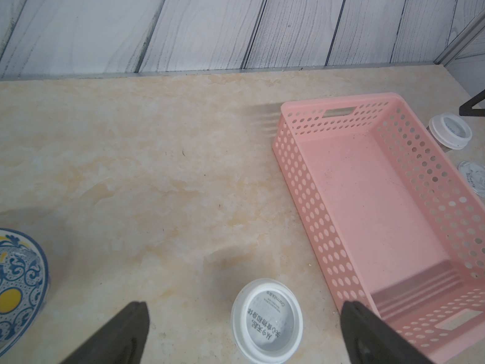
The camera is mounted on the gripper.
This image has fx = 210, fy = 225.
### To approach the pink basket seen at [415, 252], should a gripper at the image's centre head left or right in the picture?
right

### Would a person facing the camera need to reach to their left to get the pink basket seen at [415, 252]?
yes

